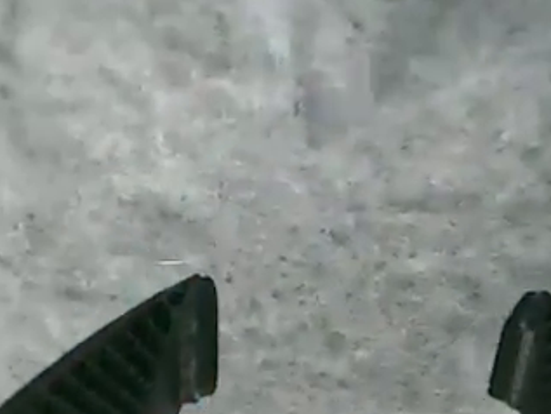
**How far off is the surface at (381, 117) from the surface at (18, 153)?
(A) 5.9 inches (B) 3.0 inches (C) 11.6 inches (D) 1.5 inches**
(B)

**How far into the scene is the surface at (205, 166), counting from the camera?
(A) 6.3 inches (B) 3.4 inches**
(A)

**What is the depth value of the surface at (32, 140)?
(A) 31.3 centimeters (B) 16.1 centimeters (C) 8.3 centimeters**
(B)

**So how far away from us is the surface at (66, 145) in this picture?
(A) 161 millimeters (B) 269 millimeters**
(A)

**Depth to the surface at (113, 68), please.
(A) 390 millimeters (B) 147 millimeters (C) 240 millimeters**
(B)

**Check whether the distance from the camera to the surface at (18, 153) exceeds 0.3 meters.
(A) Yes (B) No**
(B)

